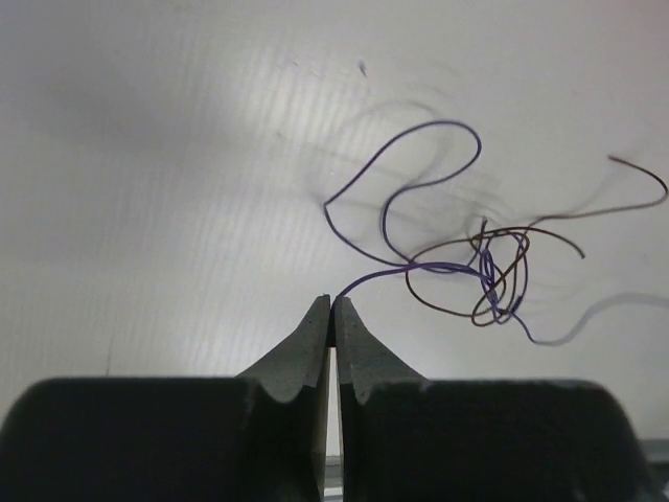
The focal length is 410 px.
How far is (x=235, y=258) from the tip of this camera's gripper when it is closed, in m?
0.088

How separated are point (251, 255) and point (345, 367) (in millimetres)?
151

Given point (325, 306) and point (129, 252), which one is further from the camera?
point (129, 252)

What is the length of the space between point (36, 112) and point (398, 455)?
7.75 inches

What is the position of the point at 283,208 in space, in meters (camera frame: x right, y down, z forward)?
(-0.022, -0.027, 0.215)

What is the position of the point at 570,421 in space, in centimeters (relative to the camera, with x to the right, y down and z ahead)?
(1.9, 1.2, 3.0)

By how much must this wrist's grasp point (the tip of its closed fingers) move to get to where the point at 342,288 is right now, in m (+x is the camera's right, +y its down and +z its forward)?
(0.012, 0.000, 0.102)

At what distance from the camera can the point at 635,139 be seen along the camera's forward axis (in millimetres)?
256

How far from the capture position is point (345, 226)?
9.08 inches

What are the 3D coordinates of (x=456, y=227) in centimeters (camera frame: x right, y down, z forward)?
(8.2, -2.0, 25.2)

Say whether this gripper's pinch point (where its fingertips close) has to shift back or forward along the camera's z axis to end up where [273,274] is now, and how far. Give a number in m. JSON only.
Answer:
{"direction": "forward", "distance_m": 0.084}

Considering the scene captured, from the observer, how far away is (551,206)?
0.868 feet

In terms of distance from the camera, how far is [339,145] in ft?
0.678

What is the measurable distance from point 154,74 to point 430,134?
136mm

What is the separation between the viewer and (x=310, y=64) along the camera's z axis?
18.4 centimetres

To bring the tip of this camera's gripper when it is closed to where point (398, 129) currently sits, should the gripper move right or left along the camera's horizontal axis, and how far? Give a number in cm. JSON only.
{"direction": "right", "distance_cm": 4.0}

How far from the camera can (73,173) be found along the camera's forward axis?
0.180 metres

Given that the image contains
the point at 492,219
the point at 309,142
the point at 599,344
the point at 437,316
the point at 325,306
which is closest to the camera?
the point at 325,306

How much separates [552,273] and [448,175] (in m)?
0.131

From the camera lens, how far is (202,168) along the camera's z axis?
0.637 feet

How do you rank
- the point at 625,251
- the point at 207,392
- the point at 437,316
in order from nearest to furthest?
the point at 207,392
the point at 437,316
the point at 625,251

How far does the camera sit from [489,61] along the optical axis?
0.673 feet

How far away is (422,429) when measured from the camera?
30mm

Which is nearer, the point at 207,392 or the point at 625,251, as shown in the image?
the point at 207,392

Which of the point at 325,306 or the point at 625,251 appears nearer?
the point at 325,306

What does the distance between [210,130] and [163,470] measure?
0.587 ft

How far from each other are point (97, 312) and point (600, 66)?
12.08 inches
